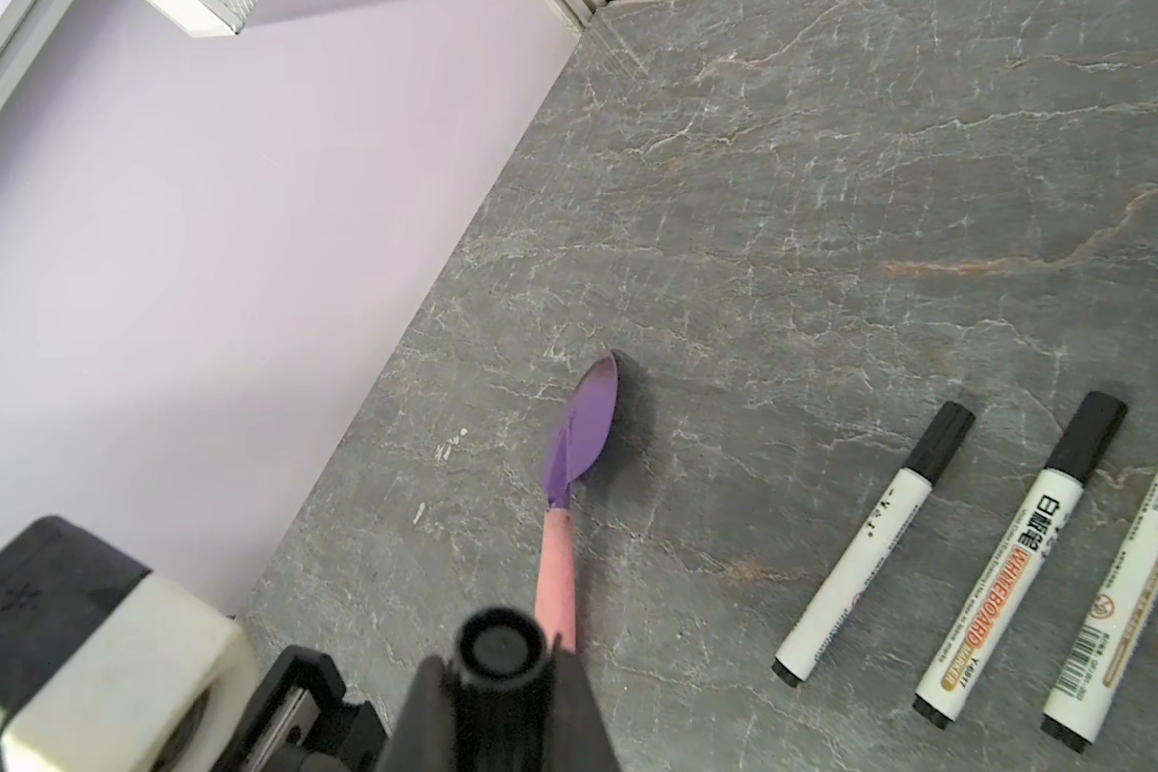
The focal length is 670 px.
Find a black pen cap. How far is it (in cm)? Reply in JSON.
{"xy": [1083, 443], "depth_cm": 26.0}
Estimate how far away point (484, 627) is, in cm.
8.2
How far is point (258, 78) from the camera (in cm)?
57.7
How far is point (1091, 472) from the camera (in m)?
0.259
